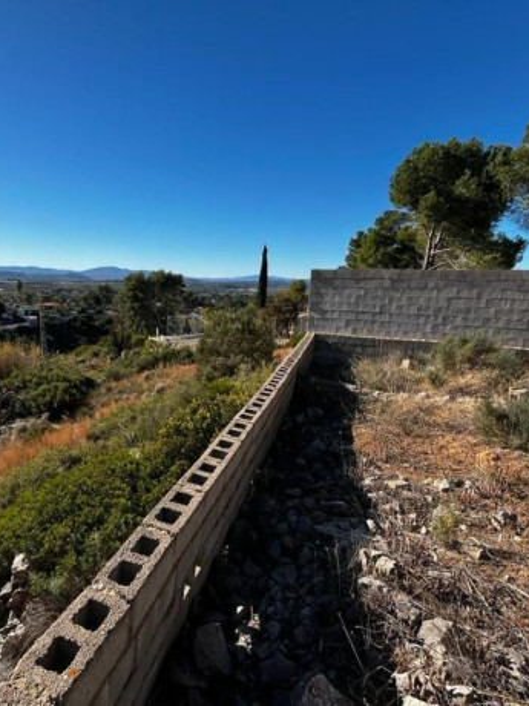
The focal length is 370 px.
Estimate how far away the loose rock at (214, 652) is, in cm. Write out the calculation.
Edge pixels: (206, 623), (220, 675)
True size ~ 26.8 cm
Size in pixels = sqrt((220 - 206)**2 + (675 - 623)**2) = 54 px
Depth = focal length * true size / size in pixels = 370 * 26.8 / 54 = 183.6 cm
